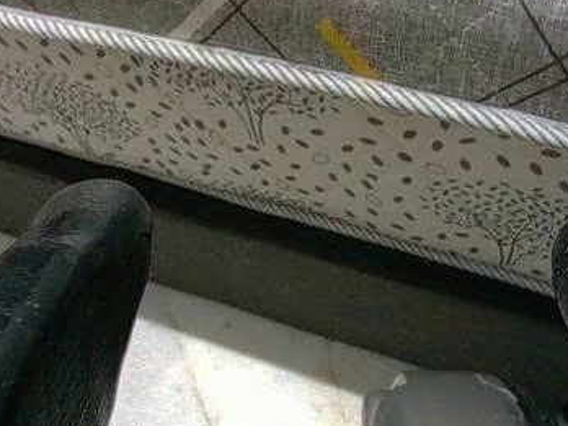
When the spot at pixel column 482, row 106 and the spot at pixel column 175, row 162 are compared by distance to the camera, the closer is the spot at pixel column 482, row 106.
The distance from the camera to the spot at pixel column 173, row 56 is thirty-two centimetres.
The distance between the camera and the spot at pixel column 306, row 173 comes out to thirty-seven centimetres.
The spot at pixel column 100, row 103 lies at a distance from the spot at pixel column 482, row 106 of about twenty-three centimetres.
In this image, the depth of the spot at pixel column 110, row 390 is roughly nine centimetres.
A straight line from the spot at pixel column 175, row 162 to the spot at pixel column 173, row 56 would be eleven centimetres long.
